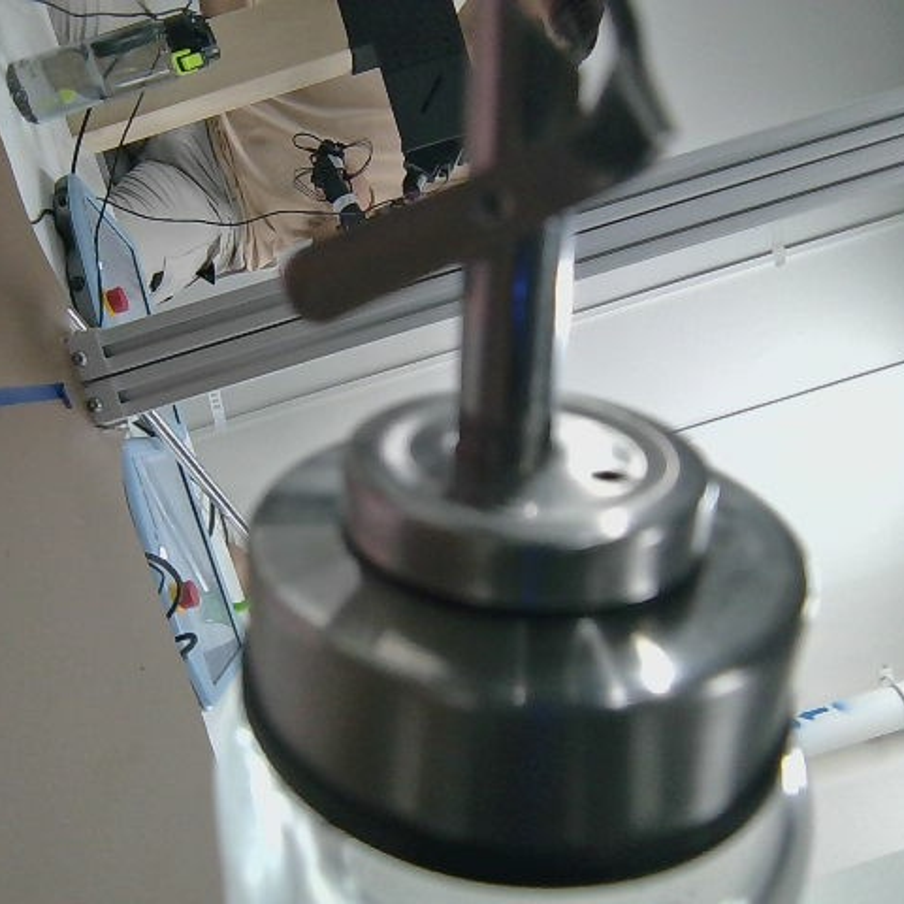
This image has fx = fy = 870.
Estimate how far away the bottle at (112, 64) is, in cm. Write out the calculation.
True size ≈ 23.6 cm
Opposite edges: (14, 98), (211, 32)
Apparent size = √((211 − 14)² + (98 − 32)²) = 208 px
Depth = focal length × true size ÷ apparent size = 870 × 23.6 ÷ 208 = 98.7 cm
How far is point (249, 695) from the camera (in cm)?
17.4
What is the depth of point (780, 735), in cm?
16.5
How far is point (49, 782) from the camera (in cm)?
40.8
